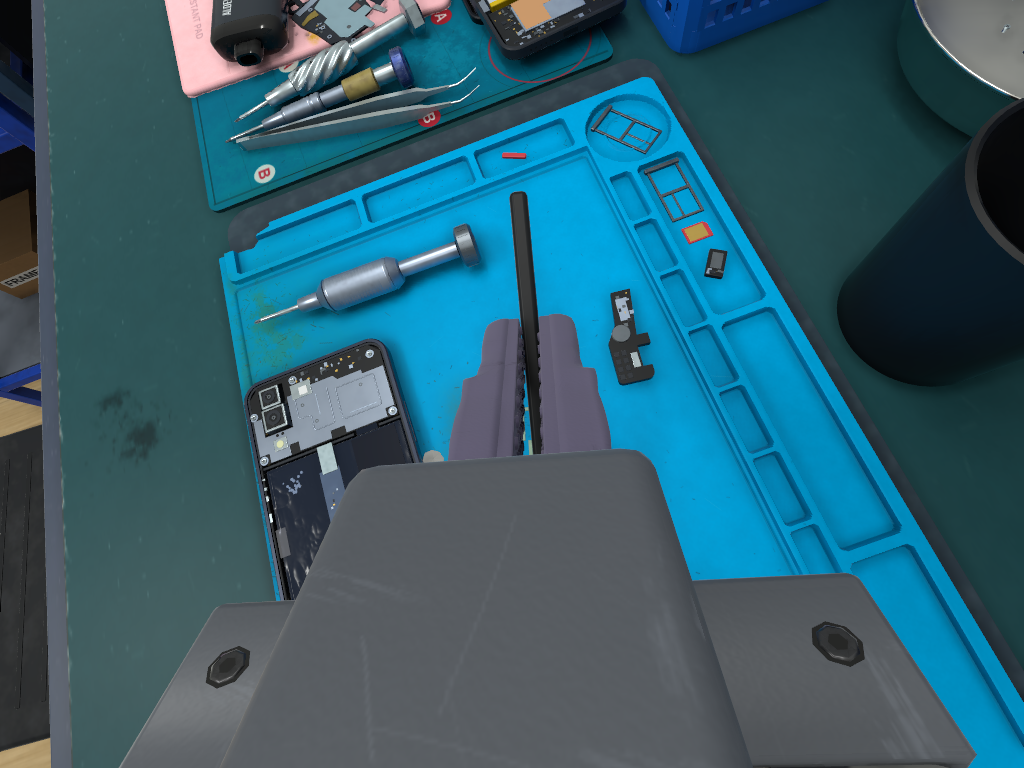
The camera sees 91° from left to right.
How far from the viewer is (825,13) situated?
0.273m

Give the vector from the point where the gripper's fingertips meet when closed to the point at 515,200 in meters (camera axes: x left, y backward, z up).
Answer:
(0.005, 0.004, 0.045)

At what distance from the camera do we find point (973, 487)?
7.75 inches

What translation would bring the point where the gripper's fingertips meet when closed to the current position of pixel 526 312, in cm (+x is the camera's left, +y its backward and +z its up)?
(0.2, 0.2, 0.9)

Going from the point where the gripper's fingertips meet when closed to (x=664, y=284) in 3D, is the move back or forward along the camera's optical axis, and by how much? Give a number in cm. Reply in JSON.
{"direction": "forward", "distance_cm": 6.7}

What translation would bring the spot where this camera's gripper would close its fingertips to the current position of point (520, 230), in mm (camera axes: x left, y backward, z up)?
(4, 3, 35)

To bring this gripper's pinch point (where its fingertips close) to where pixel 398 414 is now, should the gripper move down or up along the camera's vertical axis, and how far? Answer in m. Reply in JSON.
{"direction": "down", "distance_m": 0.029}

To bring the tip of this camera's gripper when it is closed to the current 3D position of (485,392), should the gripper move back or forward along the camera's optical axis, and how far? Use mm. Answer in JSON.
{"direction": "back", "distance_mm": 44}

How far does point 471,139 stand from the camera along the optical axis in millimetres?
279

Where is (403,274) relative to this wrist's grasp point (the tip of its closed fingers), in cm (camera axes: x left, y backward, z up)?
(5.9, -7.6, 3.8)

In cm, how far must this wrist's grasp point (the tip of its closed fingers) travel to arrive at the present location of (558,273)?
8.7

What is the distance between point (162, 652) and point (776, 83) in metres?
0.403

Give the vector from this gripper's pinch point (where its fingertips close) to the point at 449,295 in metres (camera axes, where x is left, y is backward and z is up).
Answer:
(0.037, -0.081, 0.029)

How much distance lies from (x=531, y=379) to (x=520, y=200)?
0.191ft

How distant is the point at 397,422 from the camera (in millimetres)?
226

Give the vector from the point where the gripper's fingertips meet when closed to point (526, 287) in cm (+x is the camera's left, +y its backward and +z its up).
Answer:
(0.2, 0.3, 1.7)

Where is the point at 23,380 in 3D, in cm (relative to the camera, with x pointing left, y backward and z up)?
(103.6, -107.0, 0.7)

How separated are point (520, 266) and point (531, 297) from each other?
0.035 ft

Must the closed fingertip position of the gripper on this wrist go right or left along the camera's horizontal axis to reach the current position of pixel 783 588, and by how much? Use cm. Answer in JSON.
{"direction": "right", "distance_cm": 2.5}

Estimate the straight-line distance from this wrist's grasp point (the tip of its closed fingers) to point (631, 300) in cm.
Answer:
8.3
